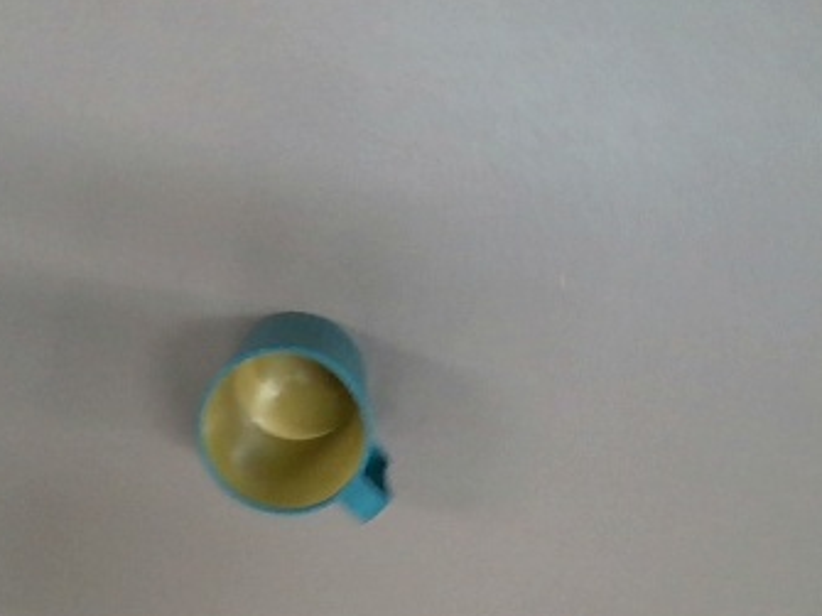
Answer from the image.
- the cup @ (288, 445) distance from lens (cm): 53
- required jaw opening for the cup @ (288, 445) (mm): 90
